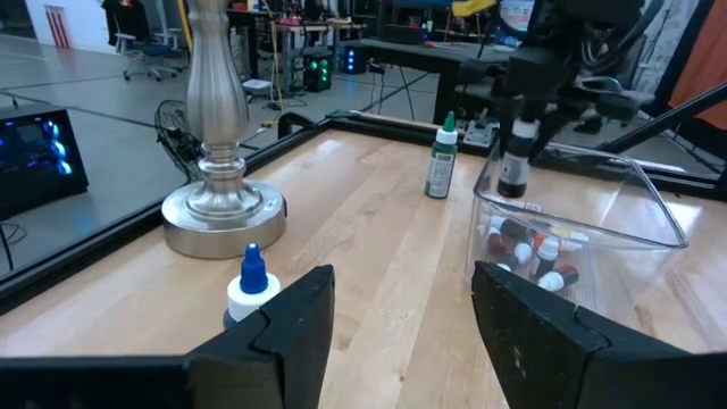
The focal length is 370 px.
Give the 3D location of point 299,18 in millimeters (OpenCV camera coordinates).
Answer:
(-852, -2401, 4625)

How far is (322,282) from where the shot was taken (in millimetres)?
90

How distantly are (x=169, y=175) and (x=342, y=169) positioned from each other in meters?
2.279

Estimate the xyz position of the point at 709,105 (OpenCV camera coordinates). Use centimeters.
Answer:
(54.6, -16.5, 57.9)

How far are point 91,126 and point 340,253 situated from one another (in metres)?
3.734

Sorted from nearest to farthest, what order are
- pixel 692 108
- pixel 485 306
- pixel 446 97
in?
pixel 485 306, pixel 692 108, pixel 446 97

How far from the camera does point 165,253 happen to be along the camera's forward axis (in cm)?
36.9

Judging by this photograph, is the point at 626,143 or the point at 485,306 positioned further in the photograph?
the point at 626,143

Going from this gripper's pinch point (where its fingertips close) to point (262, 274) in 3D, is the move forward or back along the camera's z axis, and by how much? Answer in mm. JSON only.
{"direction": "forward", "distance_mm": 77}

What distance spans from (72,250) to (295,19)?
4.939m

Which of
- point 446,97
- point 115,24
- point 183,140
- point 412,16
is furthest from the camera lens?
point 115,24

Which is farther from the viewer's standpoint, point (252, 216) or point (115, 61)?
point (115, 61)

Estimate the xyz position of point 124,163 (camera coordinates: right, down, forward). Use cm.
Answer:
(-171.5, -32.1, 257.8)

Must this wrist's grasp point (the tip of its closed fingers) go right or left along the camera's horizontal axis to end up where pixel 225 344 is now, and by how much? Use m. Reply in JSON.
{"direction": "left", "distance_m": 0.034}

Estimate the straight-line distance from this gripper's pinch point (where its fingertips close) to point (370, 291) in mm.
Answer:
245

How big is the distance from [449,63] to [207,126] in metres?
0.882

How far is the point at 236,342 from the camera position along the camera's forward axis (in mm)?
61

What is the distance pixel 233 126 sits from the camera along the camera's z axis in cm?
34.9

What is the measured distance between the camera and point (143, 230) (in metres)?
0.391

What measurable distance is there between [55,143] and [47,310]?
237.9 centimetres

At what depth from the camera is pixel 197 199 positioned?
380mm

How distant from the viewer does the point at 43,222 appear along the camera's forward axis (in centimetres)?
187.6

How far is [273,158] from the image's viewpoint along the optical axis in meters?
0.609

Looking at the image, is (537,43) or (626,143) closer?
(537,43)

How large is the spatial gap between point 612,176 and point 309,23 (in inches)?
193.94

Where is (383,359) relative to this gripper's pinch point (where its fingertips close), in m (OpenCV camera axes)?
(0.003, 0.096, 0.170)

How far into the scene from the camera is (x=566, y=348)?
0.209ft
